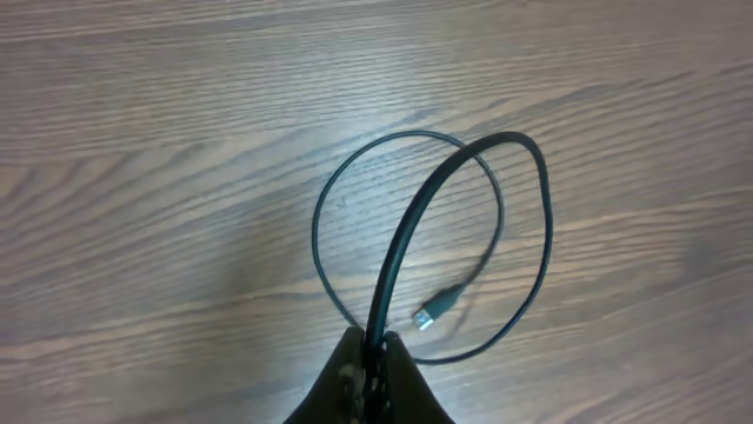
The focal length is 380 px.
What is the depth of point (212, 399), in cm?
29.1
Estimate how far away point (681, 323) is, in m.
0.363
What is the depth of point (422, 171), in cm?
32.0
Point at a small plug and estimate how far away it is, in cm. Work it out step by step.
Pixel: (438, 305)
Endpoints: (415, 325), (461, 285)
Apparent span = sqrt((461 - 415)**2 + (325 - 285)**2) = 61 px
Real span ~ 5.2 cm
Depth = focal length * real span / apparent span = 380 * 5.2 / 61 = 32.4 cm
